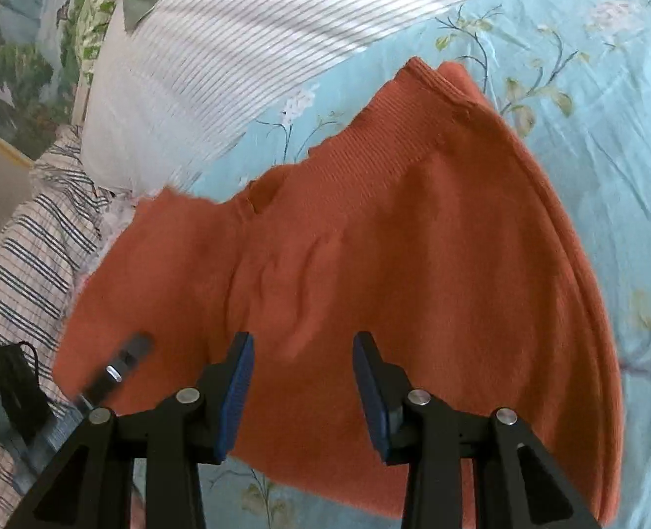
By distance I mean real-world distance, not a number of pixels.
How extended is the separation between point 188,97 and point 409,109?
0.41 meters

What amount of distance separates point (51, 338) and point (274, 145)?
73.5 cm

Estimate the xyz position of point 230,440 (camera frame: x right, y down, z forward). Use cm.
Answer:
(-2.5, 4.9, 7.0)

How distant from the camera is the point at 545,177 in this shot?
11.0 cm

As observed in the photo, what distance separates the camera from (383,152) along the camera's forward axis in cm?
19.3

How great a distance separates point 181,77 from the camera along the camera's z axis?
374 millimetres

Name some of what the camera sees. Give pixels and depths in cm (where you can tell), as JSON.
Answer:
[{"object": "light blue floral bedsheet", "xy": [626, 100]}, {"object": "orange knitted garment", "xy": [404, 262]}, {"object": "white striped pillow", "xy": [231, 46], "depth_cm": 32.9}, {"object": "plaid blanket", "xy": [29, 252]}]

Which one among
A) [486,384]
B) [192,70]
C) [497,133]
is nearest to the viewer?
[486,384]

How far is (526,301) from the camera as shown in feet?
0.35

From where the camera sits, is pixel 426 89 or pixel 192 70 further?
pixel 192 70

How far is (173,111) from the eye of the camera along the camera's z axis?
439 mm

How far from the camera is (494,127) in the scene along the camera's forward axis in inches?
5.23

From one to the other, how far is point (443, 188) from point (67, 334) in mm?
274

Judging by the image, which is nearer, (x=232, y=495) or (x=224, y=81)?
(x=232, y=495)

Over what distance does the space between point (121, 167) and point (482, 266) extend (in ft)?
2.54

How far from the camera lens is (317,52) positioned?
1.099 feet

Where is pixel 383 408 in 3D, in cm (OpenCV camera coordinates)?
(1.6, 3.9, 7.5)

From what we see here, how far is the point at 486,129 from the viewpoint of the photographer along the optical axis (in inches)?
5.46
